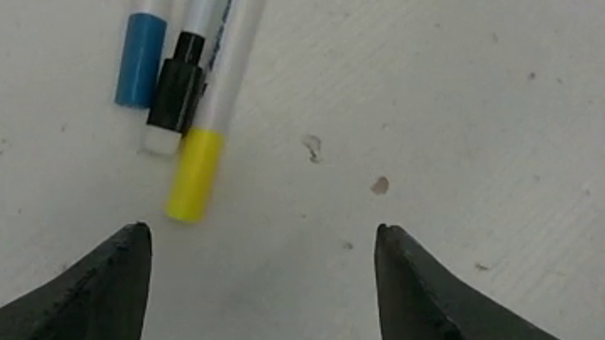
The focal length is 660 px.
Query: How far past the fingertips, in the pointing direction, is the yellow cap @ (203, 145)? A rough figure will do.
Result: Looks like 2in.
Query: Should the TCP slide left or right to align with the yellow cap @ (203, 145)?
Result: That's left.
